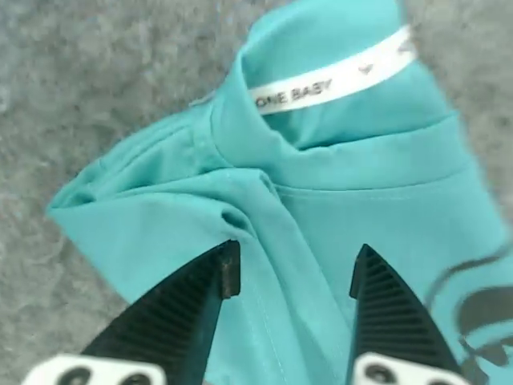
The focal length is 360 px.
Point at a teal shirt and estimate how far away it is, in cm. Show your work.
Position in the image: (344, 185)
Opposite edges: (58, 192), (489, 192)
Span in pixels = 489 - 58 = 431 px
True span ≈ 15.7 cm
Depth = focal length * true span / span in pixels = 360 * 15.7 / 431 = 13.1 cm
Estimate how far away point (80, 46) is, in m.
0.124
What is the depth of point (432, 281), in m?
0.150
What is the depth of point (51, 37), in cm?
12.3
